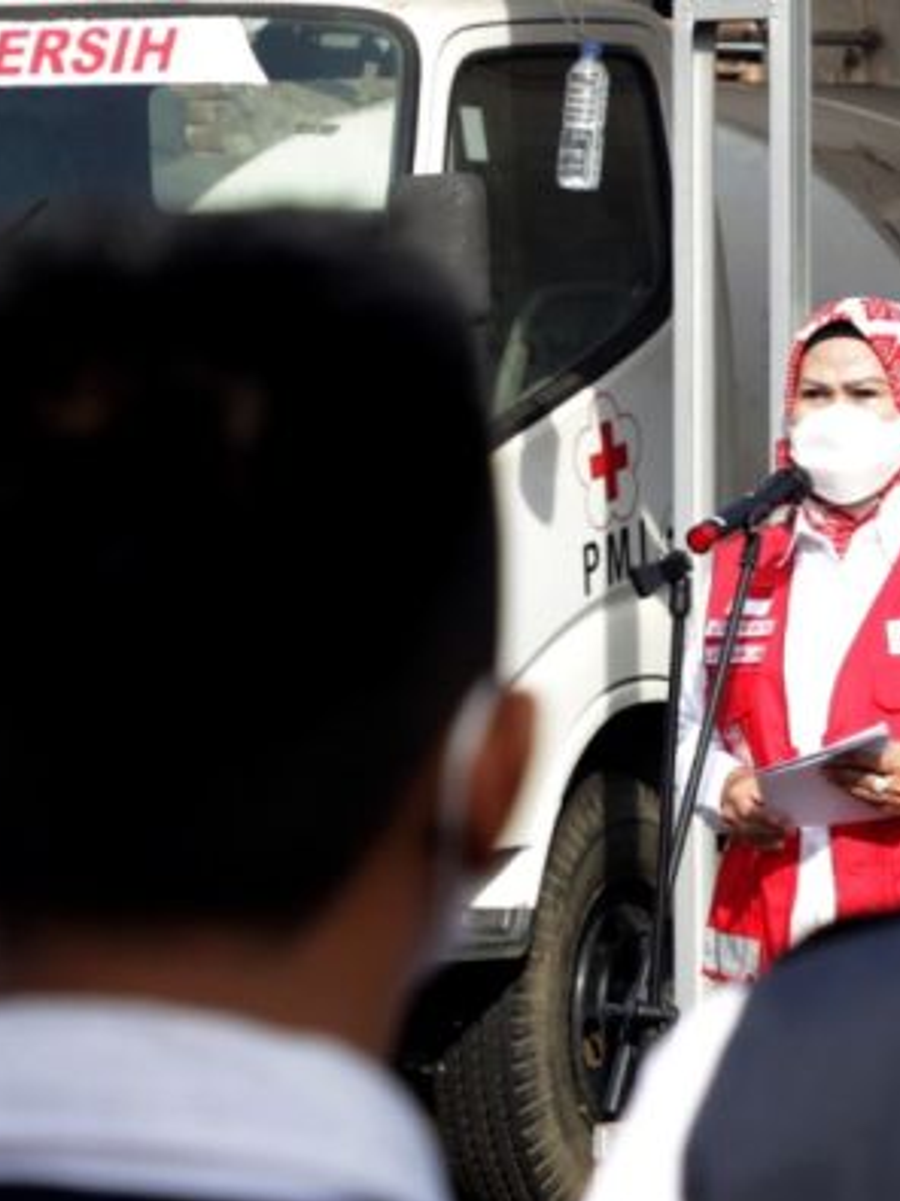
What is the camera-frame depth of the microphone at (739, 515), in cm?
1210.8
